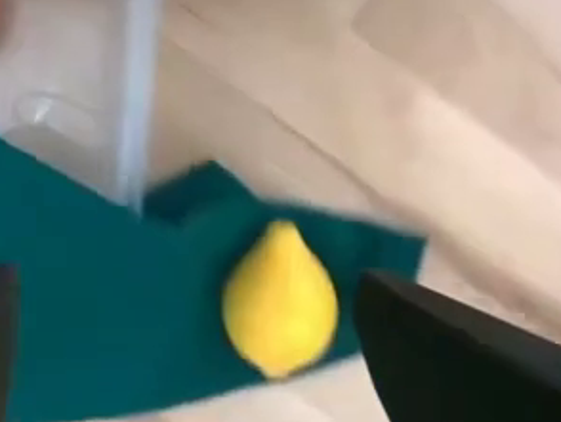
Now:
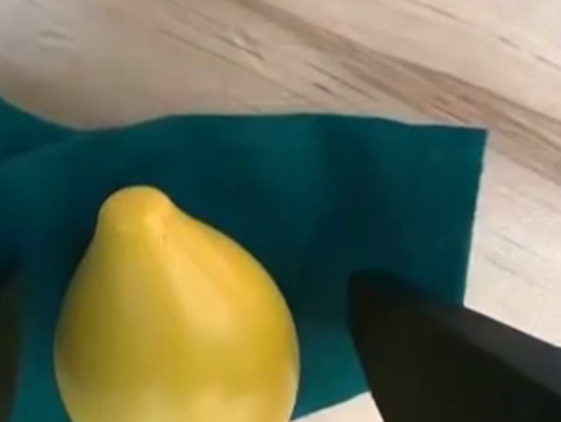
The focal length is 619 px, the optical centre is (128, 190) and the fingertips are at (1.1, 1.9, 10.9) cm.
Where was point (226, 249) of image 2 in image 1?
[316, 262]
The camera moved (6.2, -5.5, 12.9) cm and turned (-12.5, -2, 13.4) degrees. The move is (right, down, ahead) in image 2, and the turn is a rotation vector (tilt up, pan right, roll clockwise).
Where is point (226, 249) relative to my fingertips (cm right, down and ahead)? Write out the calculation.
Same point in image 1: (316, 262)
Lens distortion: small
Without the rotation = (316, 262) rotated by (12.5, 2, -13.4) degrees = (337, 79)
Parallax in y = 79 - 249 = -170 px
Pixels from centre = 79 - 190 = -111 px
Depth = (focal length · move down - pixels from centre · move ahead) / parallax = (619 · (-5.5) - (-111) · 12.9) / (-170) = (-3404.5 - (-1431.9)) / (-170) = -1972.6 / (-170) = 11.6 cm
Right of the camera = (x - centre x) · depth / focal length = (226 - 128) · 11.6 / 619 = 1.8 cm
Down from the camera = (y - centre y) · depth / focal length = (249 - 190) · 11.6 / 619 = 1.1 cm
Offset = (right, down, depth) - fingertips = (1.8, 1.1, 11.6) - (1.1, 1.9, 10.9) = (0.7, -0.8, 0.7) cm
If I closed now, would that point be between the fingertips? maybe
